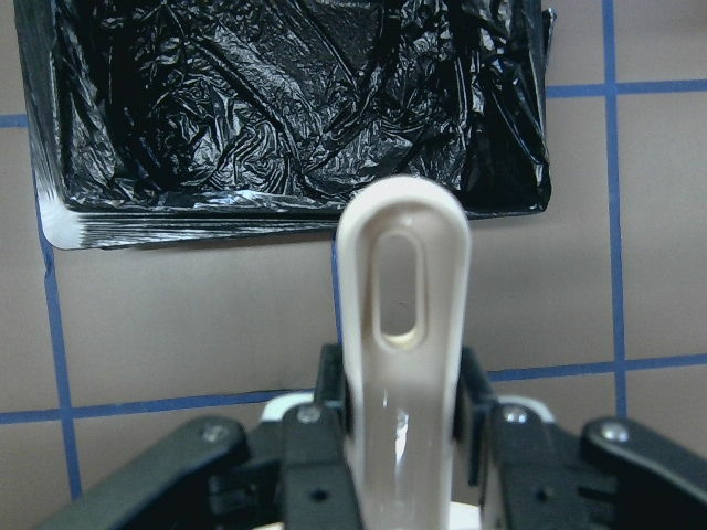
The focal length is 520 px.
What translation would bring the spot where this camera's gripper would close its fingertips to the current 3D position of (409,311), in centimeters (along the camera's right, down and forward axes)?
(2.6, 0.1, 25.8)

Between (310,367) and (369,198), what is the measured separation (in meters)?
0.31

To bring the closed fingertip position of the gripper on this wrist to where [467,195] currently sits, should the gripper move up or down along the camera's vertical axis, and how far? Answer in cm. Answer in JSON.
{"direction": "up", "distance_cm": 8.8}

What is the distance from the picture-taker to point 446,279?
0.14m

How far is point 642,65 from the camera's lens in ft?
1.36

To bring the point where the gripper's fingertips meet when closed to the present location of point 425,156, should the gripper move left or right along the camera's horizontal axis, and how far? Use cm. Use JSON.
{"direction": "right", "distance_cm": 3.4}

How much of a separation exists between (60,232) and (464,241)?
0.33 meters

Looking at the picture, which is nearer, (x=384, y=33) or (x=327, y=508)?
(x=327, y=508)

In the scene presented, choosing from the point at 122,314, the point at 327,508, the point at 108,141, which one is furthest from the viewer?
the point at 122,314

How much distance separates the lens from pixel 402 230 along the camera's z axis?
136 millimetres

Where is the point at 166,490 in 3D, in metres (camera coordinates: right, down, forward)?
(-0.033, 0.039, 0.087)

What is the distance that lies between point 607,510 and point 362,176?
29.8 centimetres

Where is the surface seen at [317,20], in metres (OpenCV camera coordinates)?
(-0.032, -0.173, 0.369)

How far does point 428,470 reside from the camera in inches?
6.12

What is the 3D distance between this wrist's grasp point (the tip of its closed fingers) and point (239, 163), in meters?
0.26

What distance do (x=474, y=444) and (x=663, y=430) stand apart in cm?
40.3

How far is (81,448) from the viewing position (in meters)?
0.42

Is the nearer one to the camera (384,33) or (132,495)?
(132,495)

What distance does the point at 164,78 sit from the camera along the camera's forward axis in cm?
36.8

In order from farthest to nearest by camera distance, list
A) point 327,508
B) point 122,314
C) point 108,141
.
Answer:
1. point 122,314
2. point 108,141
3. point 327,508

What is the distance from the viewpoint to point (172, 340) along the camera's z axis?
41.7 centimetres

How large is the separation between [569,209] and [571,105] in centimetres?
8.3

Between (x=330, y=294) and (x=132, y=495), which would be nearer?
(x=132, y=495)

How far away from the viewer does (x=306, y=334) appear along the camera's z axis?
42.0cm

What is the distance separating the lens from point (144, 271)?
1.352 ft

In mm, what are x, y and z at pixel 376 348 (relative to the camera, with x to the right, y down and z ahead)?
(4, 25, 148)

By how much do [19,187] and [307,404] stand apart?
1.300 ft
